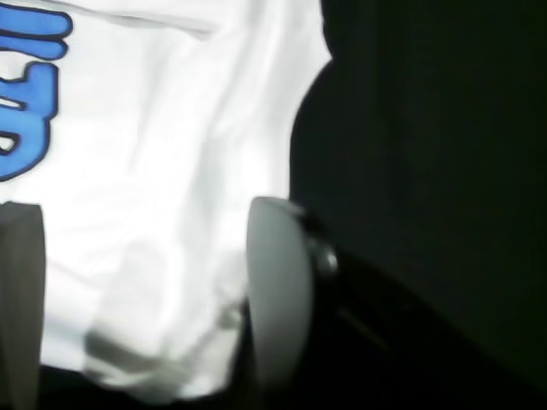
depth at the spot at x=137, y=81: 29.0 cm
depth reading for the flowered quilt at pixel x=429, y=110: not in the image
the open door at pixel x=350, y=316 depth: no open door in view
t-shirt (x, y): x=138, y=186
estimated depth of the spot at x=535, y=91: 36.6 cm
